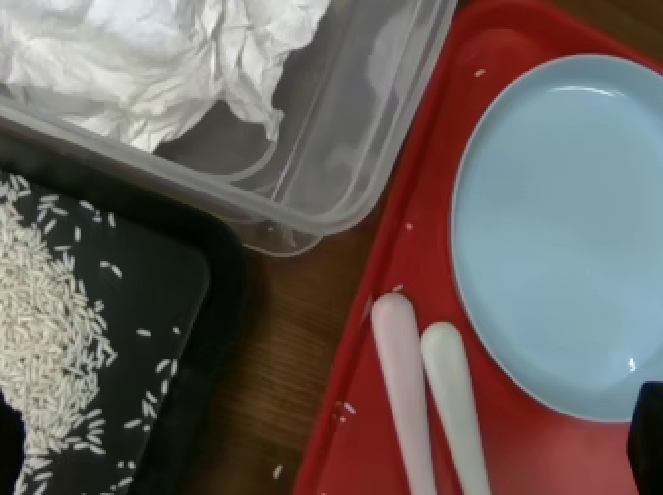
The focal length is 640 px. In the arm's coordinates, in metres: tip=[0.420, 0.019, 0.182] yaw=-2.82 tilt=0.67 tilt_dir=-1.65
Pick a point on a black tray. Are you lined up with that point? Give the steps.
Black tray: at (178, 295)
Going straight down, the gripper lands at: (195, 331)
Gap right in the picture ~ -0.008 m
Gap up in the picture ~ 0.015 m
Picture right, in the arm's axes = (cos(yaw), sin(yaw)) = (cos(-2.82), sin(-2.82)) = (-0.949, -0.316)
Picture up, in the arm's axes = (-sin(yaw), cos(yaw)) = (0.316, -0.949)
Move = gap right * picture right + gap up * picture up = -0.008 * (-0.949, -0.316) + 0.015 * (0.316, -0.949) = (0.012, -0.012) m
Goal = tip + move = (0.420, 0.019) + (0.012, -0.012) = (0.432, 0.007) m
Distance to move = sqrt(0.012**2 + (-0.012)**2) = 0.017 m
Lined up (within 0.02 m)? 0.017 < 0.02, so yes
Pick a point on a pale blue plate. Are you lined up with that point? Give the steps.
Pale blue plate: at (602, 226)
Going straight down, the gripper lands at: (195, 331)
Gap right in the picture ~ 0.212 m
Gap up in the picture ~ 0.053 m
Picture right, in the arm's axes = (cos(yaw), sin(yaw)) = (cos(-2.82), sin(-2.82)) = (-0.949, -0.316)
Picture up, in the arm's axes = (-sin(yaw), cos(yaw)) = (0.316, -0.949)
Move = gap right * picture right + gap up * picture up = 0.212 * (-0.949, -0.316) + 0.053 * (0.316, -0.949) = (-0.184, -0.117) m
Goal = tip + move = (0.420, 0.019) + (-0.184, -0.117) = (0.236, -0.098) m
Distance to move = sqrt((-0.184)**2 + (-0.117)**2) = 0.218 m
Lined up (within 0.02 m)? 0.218 >= 0.02, so no
